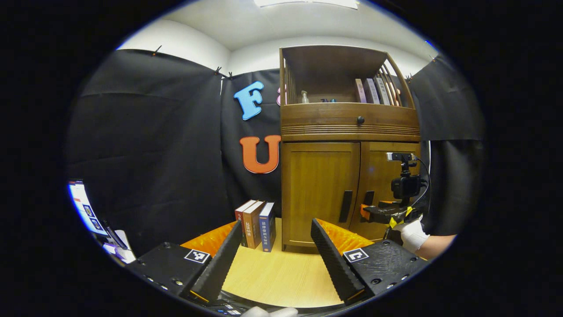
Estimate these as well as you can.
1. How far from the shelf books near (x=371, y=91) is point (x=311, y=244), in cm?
87.8 cm.
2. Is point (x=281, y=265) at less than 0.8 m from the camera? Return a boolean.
True
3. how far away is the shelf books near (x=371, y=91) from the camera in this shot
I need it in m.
0.524 m.
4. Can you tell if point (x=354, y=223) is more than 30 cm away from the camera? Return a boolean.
True
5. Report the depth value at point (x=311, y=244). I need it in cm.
49.5 cm.
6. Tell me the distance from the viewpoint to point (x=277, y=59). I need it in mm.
972 mm.
